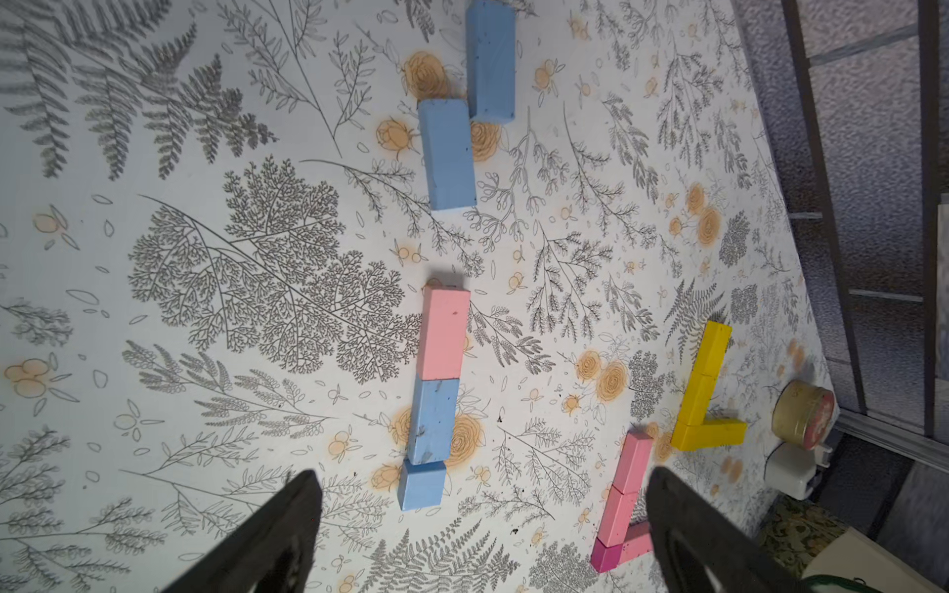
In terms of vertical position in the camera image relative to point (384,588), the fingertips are further up.
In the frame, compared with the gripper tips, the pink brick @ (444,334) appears higher.
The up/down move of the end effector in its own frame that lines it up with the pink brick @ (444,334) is 4 cm down.
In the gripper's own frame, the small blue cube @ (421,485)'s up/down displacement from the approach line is 14 cm down.
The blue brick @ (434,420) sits 24 cm from the camera.
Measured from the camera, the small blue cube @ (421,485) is 24 cm away.
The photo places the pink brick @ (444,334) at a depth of 23 cm.
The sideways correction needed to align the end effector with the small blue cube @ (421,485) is 4 cm to the left.
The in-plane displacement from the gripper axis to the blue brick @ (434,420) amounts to 3 cm to the left and 9 cm down.
